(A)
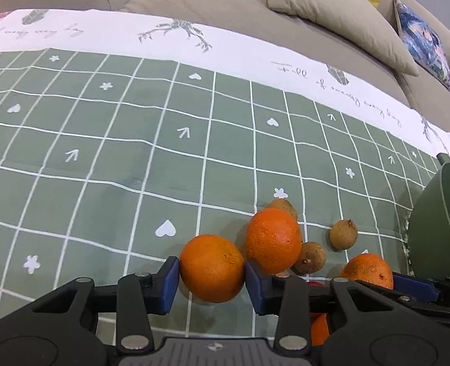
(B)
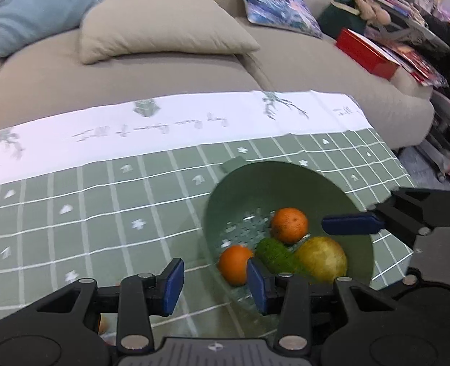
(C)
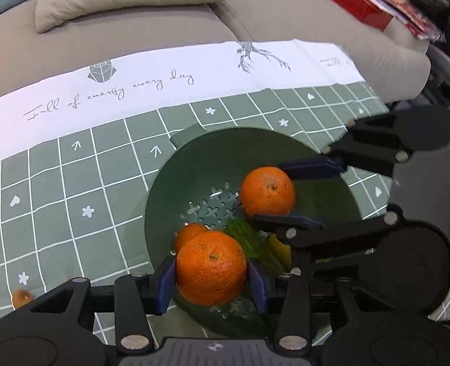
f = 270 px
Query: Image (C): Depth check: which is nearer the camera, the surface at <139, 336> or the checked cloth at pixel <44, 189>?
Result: the surface at <139, 336>
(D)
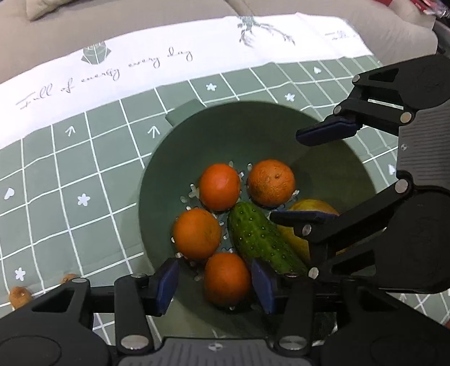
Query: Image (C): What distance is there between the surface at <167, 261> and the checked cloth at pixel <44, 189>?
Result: ~226 mm
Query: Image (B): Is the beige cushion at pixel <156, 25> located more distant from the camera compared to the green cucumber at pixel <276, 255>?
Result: yep
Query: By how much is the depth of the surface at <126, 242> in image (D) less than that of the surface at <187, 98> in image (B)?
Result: 278 mm
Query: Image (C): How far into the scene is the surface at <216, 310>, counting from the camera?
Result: ~238 mm
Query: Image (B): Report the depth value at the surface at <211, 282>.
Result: ~290 mm
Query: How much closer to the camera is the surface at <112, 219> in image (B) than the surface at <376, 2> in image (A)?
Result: 442 mm
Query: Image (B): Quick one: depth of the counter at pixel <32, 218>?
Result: ~290 mm
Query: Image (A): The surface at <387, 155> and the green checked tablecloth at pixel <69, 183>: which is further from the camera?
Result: the surface at <387, 155>
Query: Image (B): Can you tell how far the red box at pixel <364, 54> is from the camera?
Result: ~867 mm
